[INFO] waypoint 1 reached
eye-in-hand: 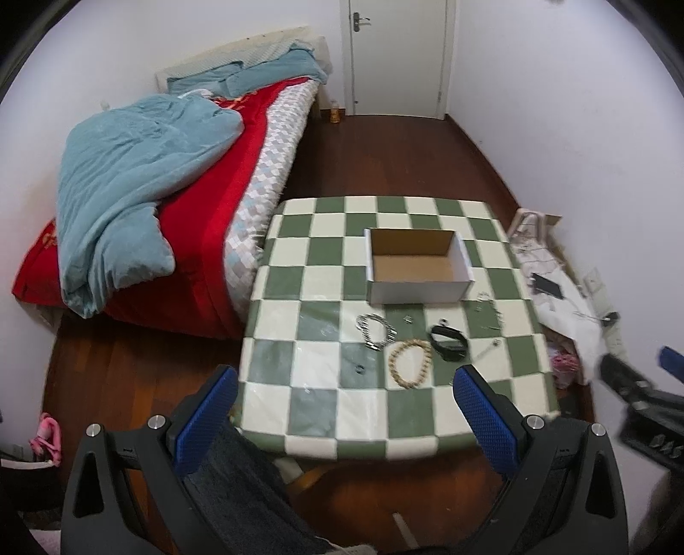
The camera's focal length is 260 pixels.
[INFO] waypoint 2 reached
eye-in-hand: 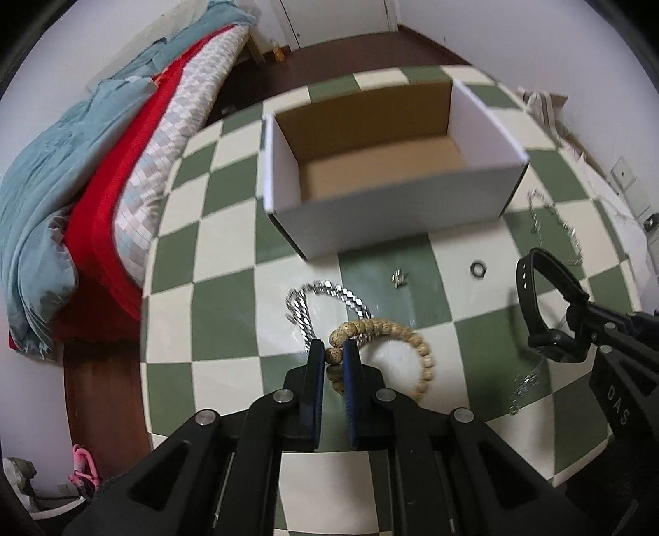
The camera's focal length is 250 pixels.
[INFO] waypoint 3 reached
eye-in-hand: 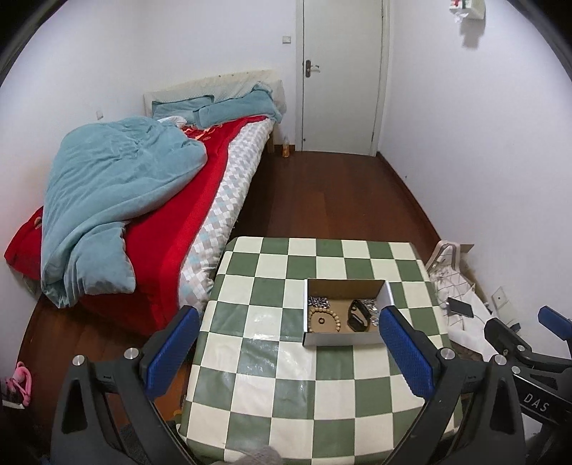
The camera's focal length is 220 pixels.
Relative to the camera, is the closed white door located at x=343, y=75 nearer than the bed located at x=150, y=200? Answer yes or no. No
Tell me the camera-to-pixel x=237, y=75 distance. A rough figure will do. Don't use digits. Sixty-five inches
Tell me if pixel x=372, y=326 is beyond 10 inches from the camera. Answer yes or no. Yes
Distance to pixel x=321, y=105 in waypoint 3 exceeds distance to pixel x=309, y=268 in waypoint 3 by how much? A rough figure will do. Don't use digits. Fifty-three inches
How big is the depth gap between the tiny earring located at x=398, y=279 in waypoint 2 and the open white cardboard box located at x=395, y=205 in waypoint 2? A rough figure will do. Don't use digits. One inch
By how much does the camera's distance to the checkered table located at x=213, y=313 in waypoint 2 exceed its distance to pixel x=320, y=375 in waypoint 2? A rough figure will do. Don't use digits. Five inches
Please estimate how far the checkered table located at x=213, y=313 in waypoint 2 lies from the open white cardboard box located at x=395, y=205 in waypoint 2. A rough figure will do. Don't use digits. Seven inches
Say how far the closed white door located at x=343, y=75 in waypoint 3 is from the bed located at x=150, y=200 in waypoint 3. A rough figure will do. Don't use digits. Eighty-two inches
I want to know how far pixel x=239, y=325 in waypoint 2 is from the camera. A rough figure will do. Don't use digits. Eight inches
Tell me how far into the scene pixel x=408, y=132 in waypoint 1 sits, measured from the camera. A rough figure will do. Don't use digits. Seventy-one inches
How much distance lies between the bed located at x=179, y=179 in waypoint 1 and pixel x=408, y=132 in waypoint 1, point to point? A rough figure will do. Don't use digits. Seventy-two inches
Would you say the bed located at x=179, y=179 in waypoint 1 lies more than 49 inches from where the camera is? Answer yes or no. No
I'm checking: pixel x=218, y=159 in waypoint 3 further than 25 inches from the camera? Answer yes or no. Yes
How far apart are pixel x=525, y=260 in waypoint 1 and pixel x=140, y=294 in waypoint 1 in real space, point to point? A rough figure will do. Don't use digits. Forty-nine inches
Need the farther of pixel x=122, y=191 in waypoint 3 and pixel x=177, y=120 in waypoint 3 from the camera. Pixel x=177, y=120 in waypoint 3
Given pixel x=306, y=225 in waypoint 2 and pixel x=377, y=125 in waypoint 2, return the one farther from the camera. Pixel x=377, y=125 in waypoint 2
